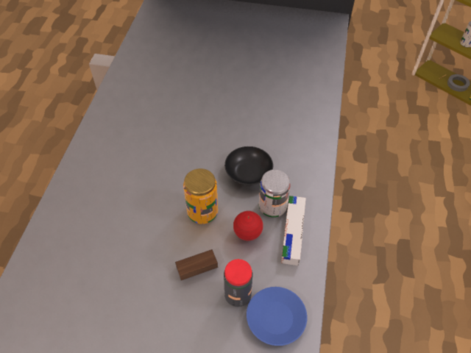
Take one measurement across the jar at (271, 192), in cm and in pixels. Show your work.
Real size ≈ 7.7 cm
Edges: (260, 191), (288, 195)
Apparent size = √((288 − 260)² + (195 − 191)²) = 28 px
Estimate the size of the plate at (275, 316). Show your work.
Real size ≈ 14.7 cm
Edges: (246, 316), (306, 316)
Apparent size = 306 − 246 = 60 px
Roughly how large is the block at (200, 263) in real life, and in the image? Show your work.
Real size ≈ 10.5 cm
Edges: (177, 271), (216, 258)
Apparent size = √((216 − 177)² + (271 − 258)²) = 41 px
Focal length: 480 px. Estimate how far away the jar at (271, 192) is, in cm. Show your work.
Depth = focal length × real size ÷ apparent size = 480 × 7.7 ÷ 28 = 132.0 cm
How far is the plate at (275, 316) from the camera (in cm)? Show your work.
Depth = focal length × real size ÷ apparent size = 480 × 14.7 ÷ 60 = 117.6 cm
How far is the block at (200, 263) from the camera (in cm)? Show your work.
Depth = focal length × real size ÷ apparent size = 480 × 10.5 ÷ 41 = 122.9 cm
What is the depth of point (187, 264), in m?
1.264
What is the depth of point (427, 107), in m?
2.616
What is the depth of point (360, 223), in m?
2.179
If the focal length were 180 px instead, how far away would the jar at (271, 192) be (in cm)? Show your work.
Depth = focal length × real size ÷ apparent size = 180 × 7.7 ÷ 28 = 49.5 cm
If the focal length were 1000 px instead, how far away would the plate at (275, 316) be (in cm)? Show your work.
Depth = focal length × real size ÷ apparent size = 1000 × 14.7 ÷ 60 = 245.0 cm
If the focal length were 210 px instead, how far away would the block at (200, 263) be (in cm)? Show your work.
Depth = focal length × real size ÷ apparent size = 210 × 10.5 ÷ 41 = 53.8 cm
